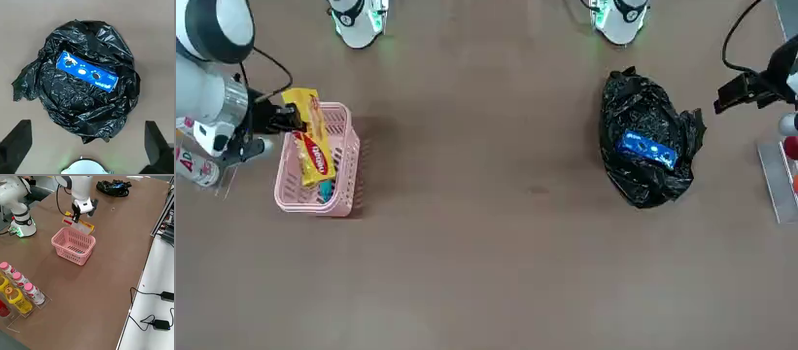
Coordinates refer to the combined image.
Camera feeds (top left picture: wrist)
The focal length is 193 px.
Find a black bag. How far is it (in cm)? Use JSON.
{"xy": [84, 113], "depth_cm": 63.9}
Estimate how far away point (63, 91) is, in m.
0.631
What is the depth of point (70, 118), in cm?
64.4
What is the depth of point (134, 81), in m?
0.558
